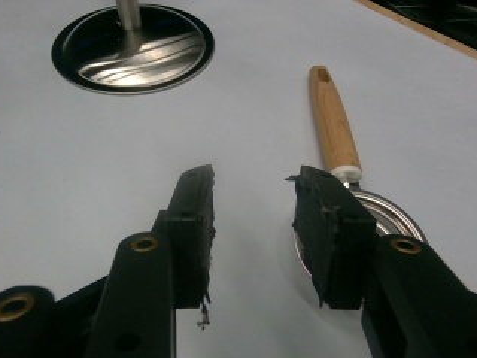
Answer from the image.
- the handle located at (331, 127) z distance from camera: 8.8 in.
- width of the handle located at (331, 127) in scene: 0.9 in.
